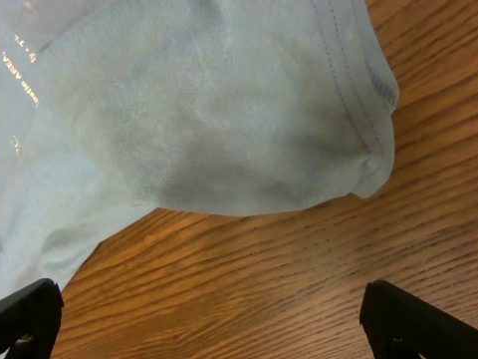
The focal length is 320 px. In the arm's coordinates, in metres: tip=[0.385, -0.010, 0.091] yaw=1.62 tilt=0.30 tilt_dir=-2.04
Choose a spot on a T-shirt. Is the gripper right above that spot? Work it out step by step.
T-shirt: at (93, 111)
Going straight down, the gripper lands at: (257, 192)
Error right in the picture ≈ -0.106 m
Error up in the picture ≈ 0.044 m
Picture right, in the arm's axes = (cos(yaw), sin(yaw)) = (cos(1.62), sin(1.62)) = (-0.049, 0.999)
Picture up, in the arm's axes = (-sin(yaw), cos(yaw)) = (-0.999, -0.049)
Move = error right × picture right + error up × picture up = -0.106 × (-0.049, 0.999) + 0.044 × (-0.999, -0.049) = (-0.039, -0.108) m
Goal = tip + move = (0.385, -0.010) + (-0.039, -0.108) = (0.346, -0.118) m
Distance to move = √((-0.039)² + (-0.108)²) = 0.115 m
Lined up (within 0.02 m)? 0.115 ≥ 0.02, so no
